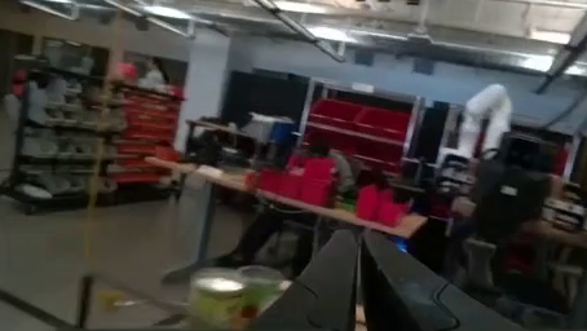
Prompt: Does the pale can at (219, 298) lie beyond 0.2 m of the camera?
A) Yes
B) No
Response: A) Yes

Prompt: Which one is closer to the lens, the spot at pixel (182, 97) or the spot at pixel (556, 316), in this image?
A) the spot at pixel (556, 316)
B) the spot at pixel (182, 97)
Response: A) the spot at pixel (556, 316)

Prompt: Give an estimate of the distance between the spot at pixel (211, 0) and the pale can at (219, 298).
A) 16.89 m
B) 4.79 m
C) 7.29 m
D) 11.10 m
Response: B) 4.79 m

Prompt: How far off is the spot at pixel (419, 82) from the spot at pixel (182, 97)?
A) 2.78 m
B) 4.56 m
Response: A) 2.78 m

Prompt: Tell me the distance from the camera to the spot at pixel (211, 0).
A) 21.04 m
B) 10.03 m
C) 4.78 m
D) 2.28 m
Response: C) 4.78 m

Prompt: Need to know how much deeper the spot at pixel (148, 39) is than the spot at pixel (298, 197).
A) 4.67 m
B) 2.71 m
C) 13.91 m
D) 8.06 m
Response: B) 2.71 m

